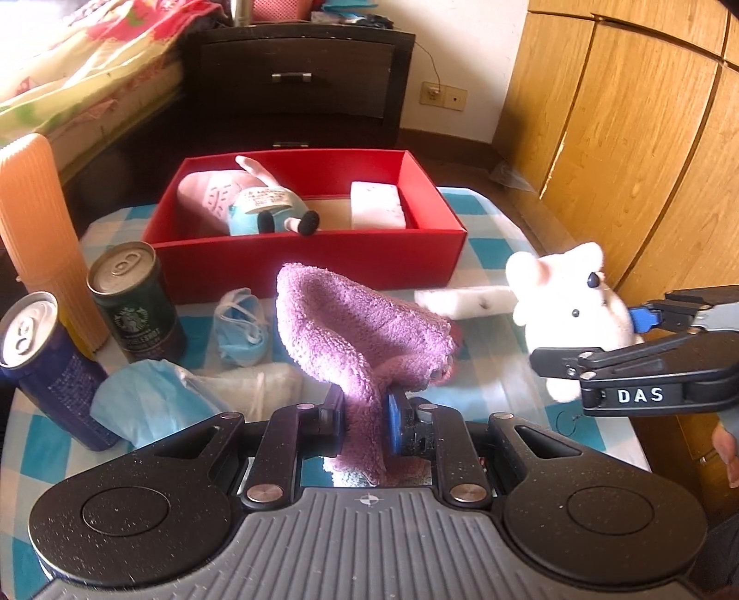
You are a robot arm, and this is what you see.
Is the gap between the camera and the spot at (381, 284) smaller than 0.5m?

Yes

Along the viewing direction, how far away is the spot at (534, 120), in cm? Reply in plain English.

The depth of the spot at (534, 120) is 86cm.

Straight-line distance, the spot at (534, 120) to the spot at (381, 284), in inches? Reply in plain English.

As the crow flies, the spot at (534, 120) to the spot at (381, 284) is 37in.

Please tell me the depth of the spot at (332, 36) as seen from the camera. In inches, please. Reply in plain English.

The range from the camera to the spot at (332, 36) is 23in.

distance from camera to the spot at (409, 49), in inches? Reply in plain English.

The depth of the spot at (409, 49) is 24in.

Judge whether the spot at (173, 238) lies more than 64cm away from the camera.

No

